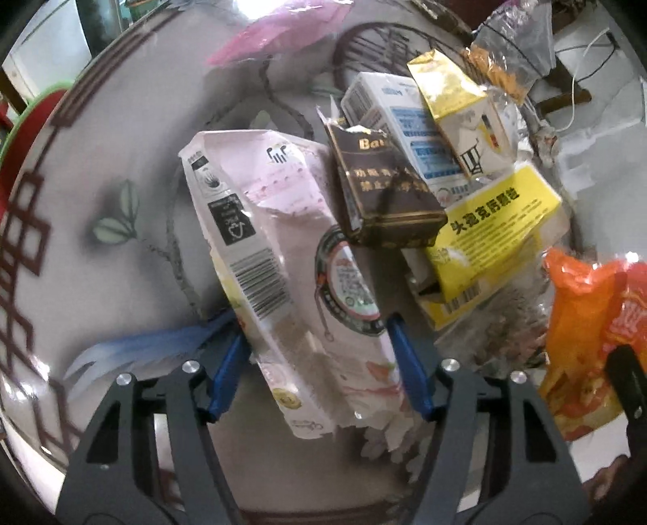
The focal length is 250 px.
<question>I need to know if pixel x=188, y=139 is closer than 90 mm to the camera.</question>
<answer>no</answer>
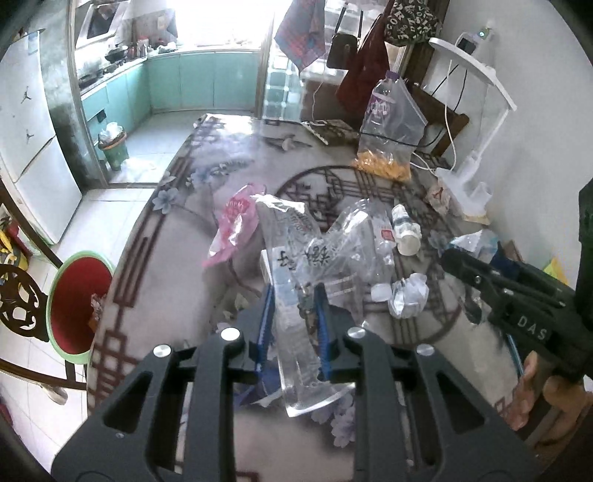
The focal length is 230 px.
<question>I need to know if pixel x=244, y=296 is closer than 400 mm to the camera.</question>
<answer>yes</answer>
